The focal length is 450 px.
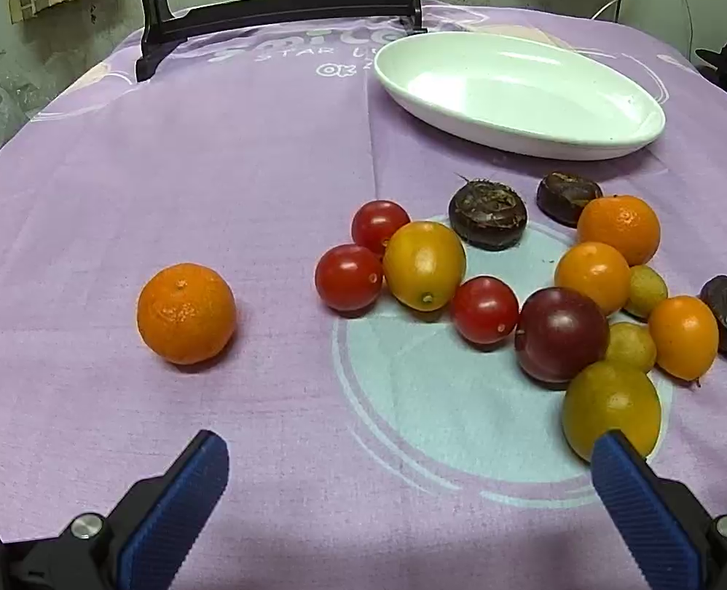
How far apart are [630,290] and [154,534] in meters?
0.209

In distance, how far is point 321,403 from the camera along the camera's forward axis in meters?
0.172

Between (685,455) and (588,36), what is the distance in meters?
0.572

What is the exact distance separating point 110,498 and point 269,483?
0.068m

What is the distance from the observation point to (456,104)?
1.104 ft

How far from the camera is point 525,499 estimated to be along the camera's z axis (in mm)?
140

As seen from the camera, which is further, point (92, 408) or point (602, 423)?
point (92, 408)

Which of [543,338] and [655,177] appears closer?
[543,338]

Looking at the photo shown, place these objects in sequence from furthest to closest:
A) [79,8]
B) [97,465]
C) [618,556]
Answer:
1. [79,8]
2. [97,465]
3. [618,556]

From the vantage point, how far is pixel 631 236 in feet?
0.622

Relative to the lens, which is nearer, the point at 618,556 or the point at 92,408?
the point at 618,556

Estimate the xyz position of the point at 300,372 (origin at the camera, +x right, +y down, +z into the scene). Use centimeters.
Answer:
(-2.6, 3.2, 18.2)

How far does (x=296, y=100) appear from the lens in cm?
35.0

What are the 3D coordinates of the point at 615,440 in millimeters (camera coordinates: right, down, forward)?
(60, 35, 92)

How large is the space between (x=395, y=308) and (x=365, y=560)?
0.111 meters

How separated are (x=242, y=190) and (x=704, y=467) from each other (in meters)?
0.287

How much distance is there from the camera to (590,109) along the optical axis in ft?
1.141

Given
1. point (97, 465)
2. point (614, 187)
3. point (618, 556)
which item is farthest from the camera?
point (614, 187)

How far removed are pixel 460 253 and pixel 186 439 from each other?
138 mm

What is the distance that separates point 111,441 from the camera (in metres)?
0.160

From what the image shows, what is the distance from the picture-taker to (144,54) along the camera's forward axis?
1.489ft

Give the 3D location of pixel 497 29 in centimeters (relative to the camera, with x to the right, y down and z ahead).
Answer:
(16.2, -34.1, 48.1)

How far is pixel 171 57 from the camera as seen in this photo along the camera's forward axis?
49.5 centimetres
